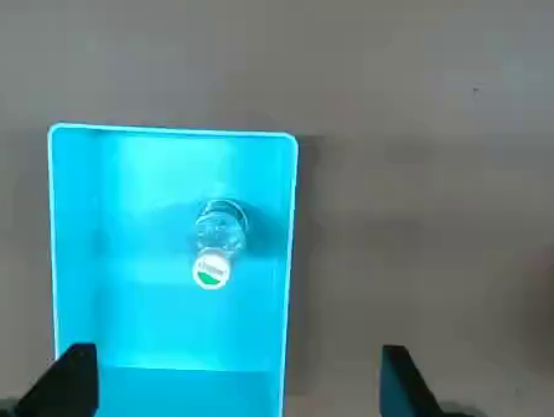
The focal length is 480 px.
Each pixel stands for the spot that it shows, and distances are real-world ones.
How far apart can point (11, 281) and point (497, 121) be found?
617 millimetres

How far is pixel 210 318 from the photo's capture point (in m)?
0.603

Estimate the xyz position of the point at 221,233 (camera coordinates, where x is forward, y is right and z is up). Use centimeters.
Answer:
(49.8, -5.8, -2.6)

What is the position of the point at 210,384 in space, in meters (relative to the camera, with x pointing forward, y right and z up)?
(0.594, -0.083, -0.216)

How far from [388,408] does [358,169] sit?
45.6 cm

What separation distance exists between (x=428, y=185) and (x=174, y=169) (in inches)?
11.92

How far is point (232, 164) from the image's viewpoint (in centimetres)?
56.5

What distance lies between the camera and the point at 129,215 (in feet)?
1.878

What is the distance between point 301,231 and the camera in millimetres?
585

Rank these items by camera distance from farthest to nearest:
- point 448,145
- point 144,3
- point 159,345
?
point 159,345, point 448,145, point 144,3

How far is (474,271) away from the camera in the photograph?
0.603 m

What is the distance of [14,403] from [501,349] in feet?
2.097

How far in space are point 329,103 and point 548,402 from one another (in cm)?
48.9

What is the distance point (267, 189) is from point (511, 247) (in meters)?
0.310

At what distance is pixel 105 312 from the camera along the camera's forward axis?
0.594 m

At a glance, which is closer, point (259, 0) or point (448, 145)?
point (259, 0)

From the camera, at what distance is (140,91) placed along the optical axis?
21.44 inches

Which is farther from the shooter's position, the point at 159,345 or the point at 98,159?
the point at 159,345

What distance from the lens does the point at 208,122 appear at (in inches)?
21.84

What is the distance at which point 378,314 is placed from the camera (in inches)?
24.02

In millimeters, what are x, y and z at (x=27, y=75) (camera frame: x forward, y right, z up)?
(536, -285, 152)

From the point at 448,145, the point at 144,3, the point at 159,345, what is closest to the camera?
the point at 144,3

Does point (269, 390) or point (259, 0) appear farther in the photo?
point (269, 390)
